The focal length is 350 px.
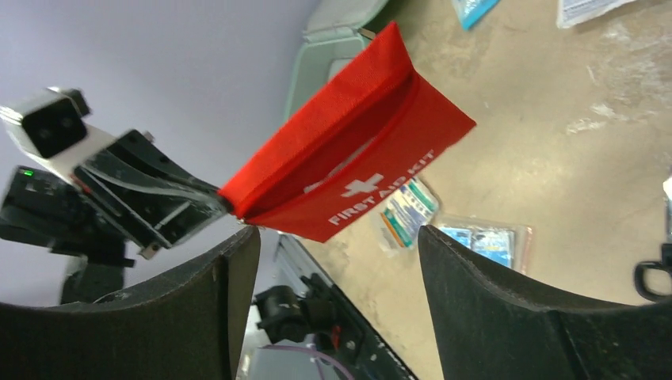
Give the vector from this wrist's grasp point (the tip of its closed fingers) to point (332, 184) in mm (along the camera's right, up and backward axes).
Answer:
(-6, 23, -109)

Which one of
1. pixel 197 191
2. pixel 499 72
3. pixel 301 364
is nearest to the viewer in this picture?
pixel 197 191

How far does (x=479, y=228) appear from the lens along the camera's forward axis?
0.42 metres

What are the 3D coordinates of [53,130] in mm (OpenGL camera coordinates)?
(-228, 52, -268)

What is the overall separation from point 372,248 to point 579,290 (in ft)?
1.04

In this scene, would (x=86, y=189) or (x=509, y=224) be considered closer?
(x=86, y=189)

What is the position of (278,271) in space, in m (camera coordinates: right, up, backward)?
(-0.165, -0.197, -0.889)

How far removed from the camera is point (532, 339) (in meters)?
0.06

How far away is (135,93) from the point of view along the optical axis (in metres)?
0.63

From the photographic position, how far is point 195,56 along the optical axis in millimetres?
659

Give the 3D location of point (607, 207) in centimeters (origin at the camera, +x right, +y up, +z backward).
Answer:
(24.2, -1.1, -31.1)

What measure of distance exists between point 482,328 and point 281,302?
1.751 ft

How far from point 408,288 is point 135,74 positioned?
1.993 ft

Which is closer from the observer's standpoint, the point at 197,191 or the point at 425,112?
the point at 425,112

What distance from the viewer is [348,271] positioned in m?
0.64

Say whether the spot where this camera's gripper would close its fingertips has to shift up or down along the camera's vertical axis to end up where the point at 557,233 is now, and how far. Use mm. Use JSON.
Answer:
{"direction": "down", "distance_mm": 23}

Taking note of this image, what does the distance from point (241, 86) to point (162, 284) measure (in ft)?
2.30

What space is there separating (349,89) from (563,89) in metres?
0.27

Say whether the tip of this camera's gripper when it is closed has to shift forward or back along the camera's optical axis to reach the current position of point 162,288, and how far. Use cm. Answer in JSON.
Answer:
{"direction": "back", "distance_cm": 7.0}

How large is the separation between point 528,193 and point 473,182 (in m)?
0.07

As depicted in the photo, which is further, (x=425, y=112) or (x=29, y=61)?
(x=29, y=61)

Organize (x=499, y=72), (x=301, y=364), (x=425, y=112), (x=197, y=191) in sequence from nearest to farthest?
(x=425, y=112) → (x=197, y=191) → (x=499, y=72) → (x=301, y=364)

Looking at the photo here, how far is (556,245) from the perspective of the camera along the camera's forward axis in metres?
0.34

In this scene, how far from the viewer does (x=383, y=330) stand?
545mm

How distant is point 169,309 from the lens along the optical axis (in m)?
0.07

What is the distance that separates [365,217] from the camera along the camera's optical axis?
61.1 cm

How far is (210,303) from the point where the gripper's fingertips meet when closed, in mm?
68
